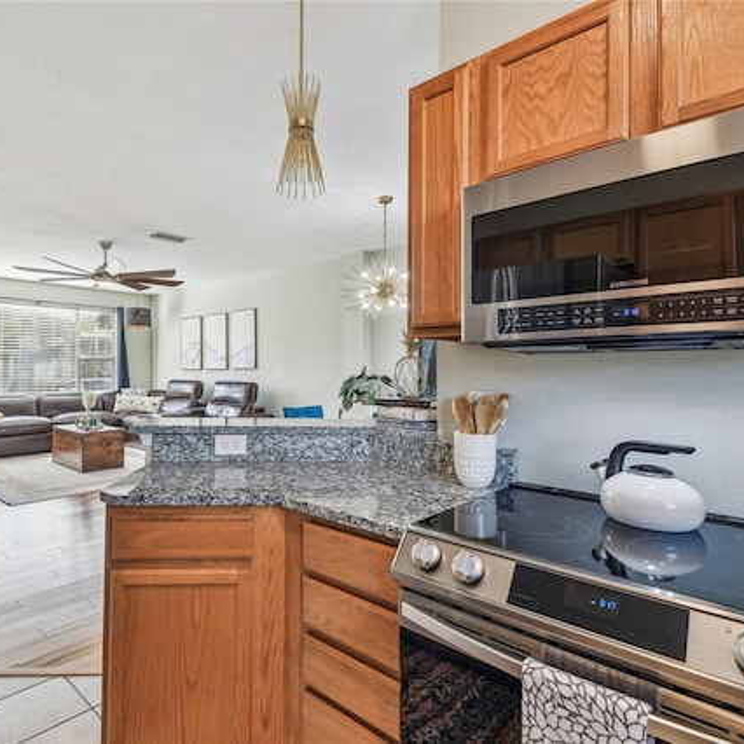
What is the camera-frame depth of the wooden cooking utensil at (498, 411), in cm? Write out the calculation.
Opposite edges: (503, 393), (494, 434)
True size across the view ≈ 12.9 cm
Size in pixels = √((503 - 494)² + (434 - 393)²) = 42 px
Focal length ≈ 510 px
Distance = focal length × true size / size in pixels = 510 × 12.9 / 42 = 156.6 cm
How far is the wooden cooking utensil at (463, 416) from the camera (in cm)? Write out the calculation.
Opposite edges: (461, 394), (464, 433)
True size across the view ≈ 12.5 cm
Size in pixels = √((464 - 461)² + (433 - 394)²) = 39 px
Distance = focal length × true size / size in pixels = 510 × 12.5 / 39 = 163.5 cm
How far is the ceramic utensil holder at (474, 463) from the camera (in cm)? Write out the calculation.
Opposite edges: (476, 433), (476, 489)
True size across the view ≈ 17.0 cm
Size in pixels = 489 - 433 = 56 px
Distance = focal length × true size / size in pixels = 510 × 17.0 / 56 = 154.8 cm
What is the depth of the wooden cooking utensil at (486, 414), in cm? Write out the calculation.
Opposite edges: (487, 395), (479, 434)
True size across the view ≈ 12.5 cm
Size in pixels = √((487 - 479)² + (434 - 395)²) = 40 px
Distance = focal length × true size / size in pixels = 510 × 12.5 / 40 = 159.4 cm
